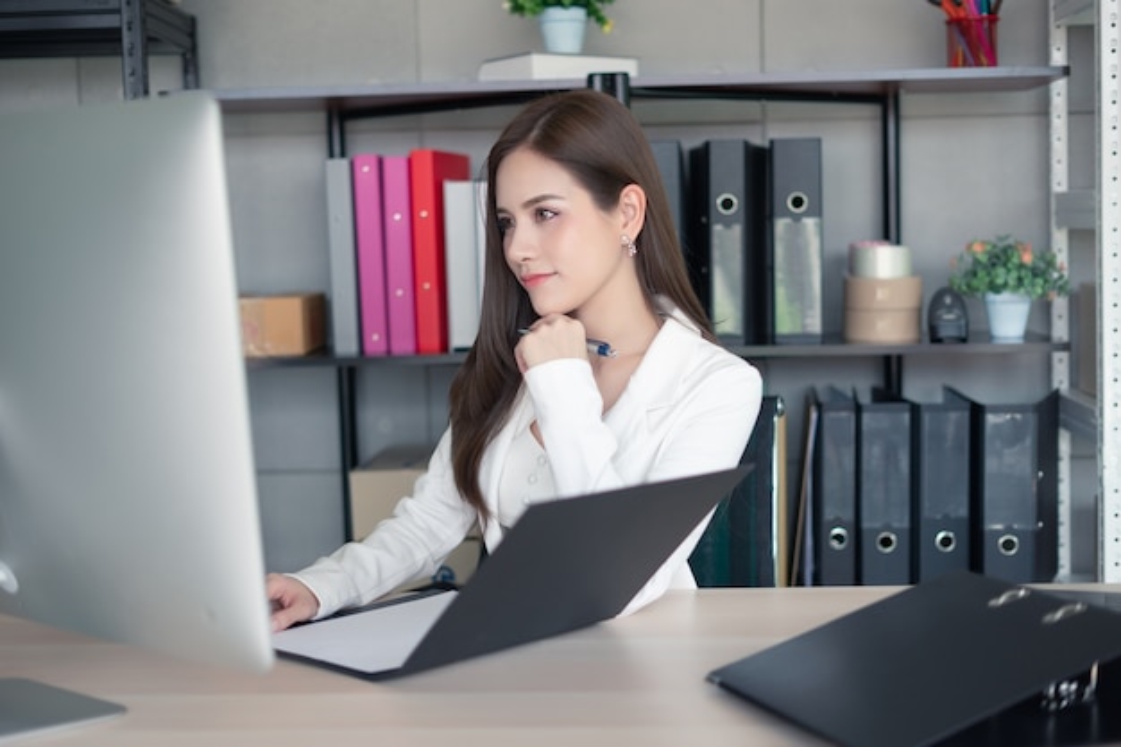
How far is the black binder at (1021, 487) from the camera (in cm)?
245.5
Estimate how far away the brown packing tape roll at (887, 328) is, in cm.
254.7
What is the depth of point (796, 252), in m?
2.504
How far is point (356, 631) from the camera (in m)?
1.188
